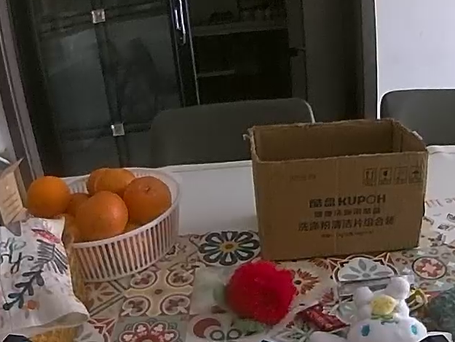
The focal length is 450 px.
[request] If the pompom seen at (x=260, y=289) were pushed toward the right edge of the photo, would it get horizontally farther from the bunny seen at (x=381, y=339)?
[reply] no
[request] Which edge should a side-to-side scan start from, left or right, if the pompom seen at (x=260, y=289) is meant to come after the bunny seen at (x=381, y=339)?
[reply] right
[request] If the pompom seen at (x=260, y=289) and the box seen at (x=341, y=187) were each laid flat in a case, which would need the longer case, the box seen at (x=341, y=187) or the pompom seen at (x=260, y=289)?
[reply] the box
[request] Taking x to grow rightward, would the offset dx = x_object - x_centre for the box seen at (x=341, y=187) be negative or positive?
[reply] positive
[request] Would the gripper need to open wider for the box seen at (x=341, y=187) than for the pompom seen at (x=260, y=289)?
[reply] yes
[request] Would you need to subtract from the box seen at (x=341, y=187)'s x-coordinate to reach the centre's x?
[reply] yes
